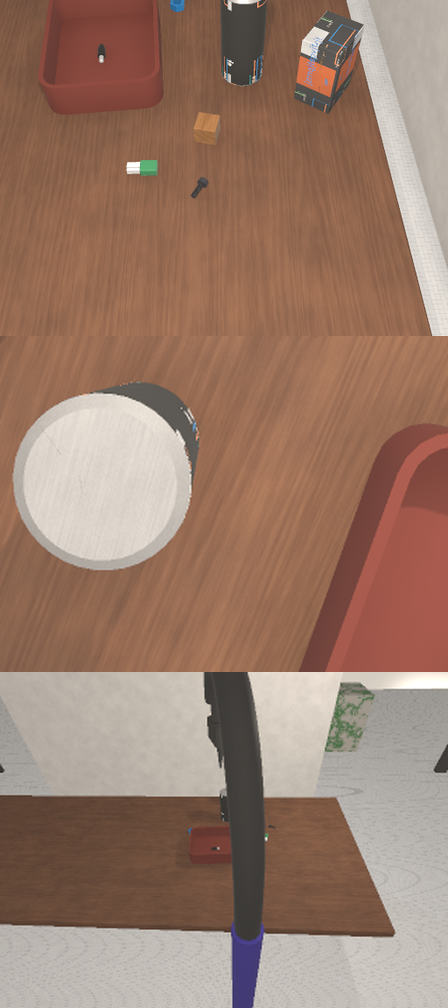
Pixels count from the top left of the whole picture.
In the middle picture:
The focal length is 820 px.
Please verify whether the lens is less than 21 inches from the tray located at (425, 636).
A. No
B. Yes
B. Yes
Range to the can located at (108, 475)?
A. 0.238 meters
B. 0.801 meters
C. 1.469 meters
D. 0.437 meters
A. 0.238 meters
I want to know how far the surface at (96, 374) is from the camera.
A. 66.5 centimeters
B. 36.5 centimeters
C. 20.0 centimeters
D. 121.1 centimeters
B. 36.5 centimeters
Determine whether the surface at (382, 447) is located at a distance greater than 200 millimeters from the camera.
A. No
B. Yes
B. Yes
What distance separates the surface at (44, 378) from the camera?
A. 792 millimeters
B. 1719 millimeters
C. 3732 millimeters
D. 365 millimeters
D. 365 millimeters
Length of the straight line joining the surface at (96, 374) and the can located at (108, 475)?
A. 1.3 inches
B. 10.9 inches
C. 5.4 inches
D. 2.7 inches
C. 5.4 inches
